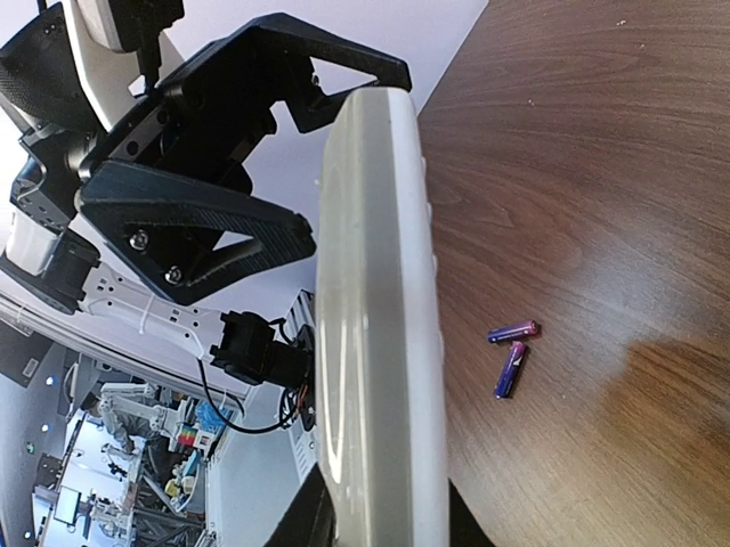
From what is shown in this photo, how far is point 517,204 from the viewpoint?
0.336 m

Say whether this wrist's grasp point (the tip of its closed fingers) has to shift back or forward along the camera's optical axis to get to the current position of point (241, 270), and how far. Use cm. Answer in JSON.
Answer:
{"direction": "forward", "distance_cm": 3.4}

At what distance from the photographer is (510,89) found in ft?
1.363

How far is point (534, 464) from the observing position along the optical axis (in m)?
0.217

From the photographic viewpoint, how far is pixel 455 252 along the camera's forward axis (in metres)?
0.389

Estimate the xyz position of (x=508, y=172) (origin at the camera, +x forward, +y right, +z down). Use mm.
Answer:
(364, 138, -99)

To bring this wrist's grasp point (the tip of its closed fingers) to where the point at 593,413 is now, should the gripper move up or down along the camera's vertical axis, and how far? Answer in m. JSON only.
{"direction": "down", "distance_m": 0.032}

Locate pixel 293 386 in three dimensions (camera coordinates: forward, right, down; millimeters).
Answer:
(534, -111, 167)

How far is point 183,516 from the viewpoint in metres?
2.696

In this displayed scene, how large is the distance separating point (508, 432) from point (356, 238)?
24.1 centimetres

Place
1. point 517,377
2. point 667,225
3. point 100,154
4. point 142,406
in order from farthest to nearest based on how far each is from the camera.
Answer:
point 142,406 → point 517,377 → point 667,225 → point 100,154

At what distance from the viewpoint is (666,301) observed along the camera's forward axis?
18.5 centimetres

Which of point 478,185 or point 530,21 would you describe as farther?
point 530,21

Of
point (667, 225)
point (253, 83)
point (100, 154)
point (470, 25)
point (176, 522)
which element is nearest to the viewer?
point (100, 154)

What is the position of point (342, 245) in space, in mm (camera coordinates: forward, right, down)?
(70, -5, -5)

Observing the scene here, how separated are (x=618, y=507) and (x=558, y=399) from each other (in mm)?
85

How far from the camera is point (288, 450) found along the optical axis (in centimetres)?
51.4

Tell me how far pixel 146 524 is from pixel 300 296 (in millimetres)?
3247

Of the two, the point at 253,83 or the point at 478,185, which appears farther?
the point at 478,185

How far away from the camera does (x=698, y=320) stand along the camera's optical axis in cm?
16.2

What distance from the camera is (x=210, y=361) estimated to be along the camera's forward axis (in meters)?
0.462

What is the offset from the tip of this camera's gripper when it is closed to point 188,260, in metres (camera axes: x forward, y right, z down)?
(0.045, -0.071, -0.059)

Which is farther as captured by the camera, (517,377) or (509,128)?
(509,128)

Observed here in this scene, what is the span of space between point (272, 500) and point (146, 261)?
507 mm

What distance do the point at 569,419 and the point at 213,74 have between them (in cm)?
27.3

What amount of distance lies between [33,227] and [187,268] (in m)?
0.260

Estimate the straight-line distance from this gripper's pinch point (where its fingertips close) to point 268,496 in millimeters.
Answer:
529
